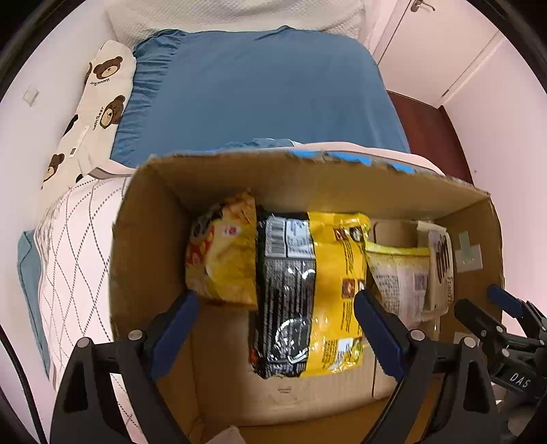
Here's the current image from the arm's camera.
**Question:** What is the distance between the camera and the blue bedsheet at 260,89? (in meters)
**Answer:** 0.605 meters

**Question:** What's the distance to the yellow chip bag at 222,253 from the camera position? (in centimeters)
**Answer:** 12.7 centimeters

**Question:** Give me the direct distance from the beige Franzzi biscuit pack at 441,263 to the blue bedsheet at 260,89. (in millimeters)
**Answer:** 720 millimeters

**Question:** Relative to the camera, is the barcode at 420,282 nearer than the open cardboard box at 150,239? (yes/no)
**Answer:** no

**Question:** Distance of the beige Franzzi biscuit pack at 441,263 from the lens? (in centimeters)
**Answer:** 16.9 centimeters

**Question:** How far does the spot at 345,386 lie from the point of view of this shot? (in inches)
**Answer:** 6.6 inches

